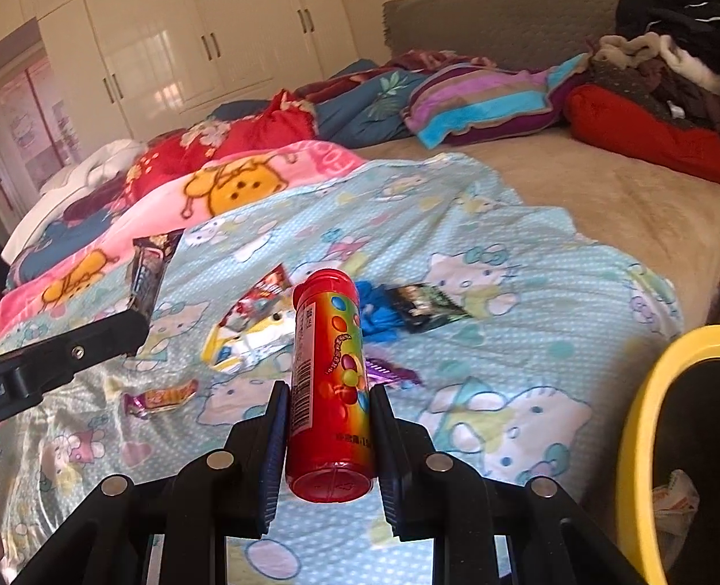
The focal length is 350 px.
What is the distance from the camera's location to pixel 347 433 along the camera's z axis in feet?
0.31

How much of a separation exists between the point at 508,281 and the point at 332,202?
310mm

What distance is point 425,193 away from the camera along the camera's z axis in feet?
1.66

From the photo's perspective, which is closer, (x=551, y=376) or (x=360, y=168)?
(x=551, y=376)

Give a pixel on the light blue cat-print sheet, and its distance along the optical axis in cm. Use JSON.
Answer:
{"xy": [534, 297], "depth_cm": 29.6}

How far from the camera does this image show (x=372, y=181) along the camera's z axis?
0.58 metres

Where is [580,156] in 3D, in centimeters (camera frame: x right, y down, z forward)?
(46.5, -28.6, 59.3)

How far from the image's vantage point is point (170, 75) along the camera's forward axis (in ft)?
6.52

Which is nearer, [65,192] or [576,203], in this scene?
[576,203]

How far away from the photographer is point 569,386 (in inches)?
8.75

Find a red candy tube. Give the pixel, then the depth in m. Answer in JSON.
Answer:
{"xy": [330, 389], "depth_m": 0.104}

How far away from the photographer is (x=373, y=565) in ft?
0.53

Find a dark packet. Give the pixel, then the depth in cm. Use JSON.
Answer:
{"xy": [424, 300], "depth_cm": 30.0}

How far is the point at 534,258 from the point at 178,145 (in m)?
0.92

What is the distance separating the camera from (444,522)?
0.200ft

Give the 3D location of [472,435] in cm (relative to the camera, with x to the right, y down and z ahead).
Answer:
(7.5, 9.2, 21.0)

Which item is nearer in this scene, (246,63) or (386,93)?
(386,93)

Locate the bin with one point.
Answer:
(637, 447)

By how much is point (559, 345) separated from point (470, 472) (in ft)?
0.73

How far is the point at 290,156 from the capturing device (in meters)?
0.63

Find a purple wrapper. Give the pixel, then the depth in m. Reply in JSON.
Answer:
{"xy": [390, 372], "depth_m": 0.246}

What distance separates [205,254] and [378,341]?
0.36 metres

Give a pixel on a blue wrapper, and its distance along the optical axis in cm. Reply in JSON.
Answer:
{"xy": [378, 309], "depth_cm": 29.2}
